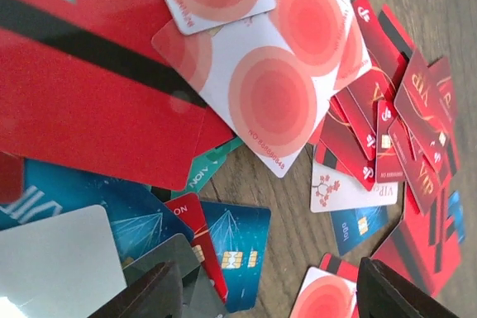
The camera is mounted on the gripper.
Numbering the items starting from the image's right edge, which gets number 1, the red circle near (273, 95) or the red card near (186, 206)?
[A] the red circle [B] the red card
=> A
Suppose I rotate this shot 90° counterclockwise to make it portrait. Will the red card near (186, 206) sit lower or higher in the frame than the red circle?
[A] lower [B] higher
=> A
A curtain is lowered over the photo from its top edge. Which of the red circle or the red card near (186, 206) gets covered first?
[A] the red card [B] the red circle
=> B
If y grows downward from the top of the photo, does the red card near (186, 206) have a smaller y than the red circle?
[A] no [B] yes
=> A
